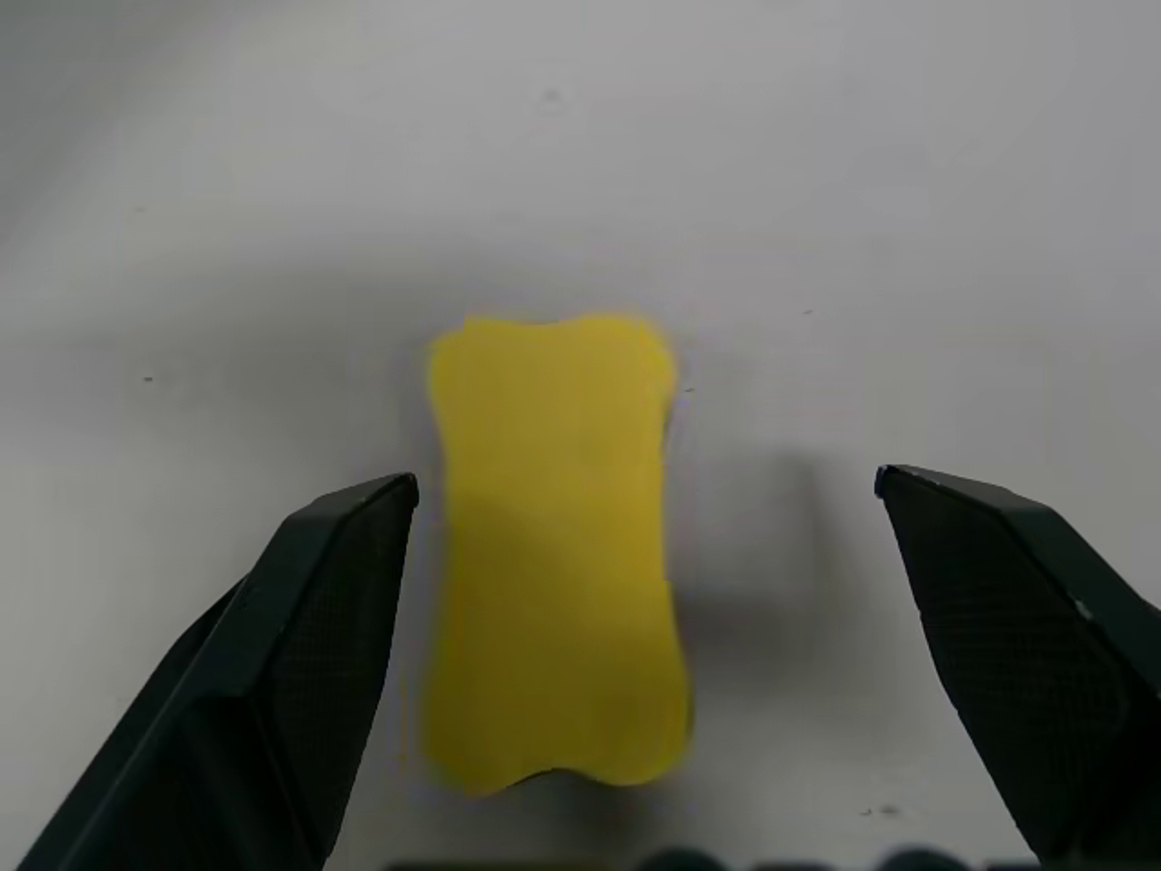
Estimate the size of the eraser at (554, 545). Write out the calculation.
Actual size ≈ 6.3 cm
Endpoints: (551, 324), (558, 768)
Apparent size = √((558 - 551)² + (768 - 324)²) = 444 px
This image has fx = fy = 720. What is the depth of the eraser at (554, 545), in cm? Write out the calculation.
Distance = focal length · actual size / apparent size = 720 · 6.3 / 444 = 10.2 cm
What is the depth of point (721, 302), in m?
0.133
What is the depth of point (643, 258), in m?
0.137
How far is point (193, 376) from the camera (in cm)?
12.5
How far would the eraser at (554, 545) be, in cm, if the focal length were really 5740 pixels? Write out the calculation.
Distance = focal length · actual size / apparent size = 5740 · 6.3 / 444 = 81.4 cm
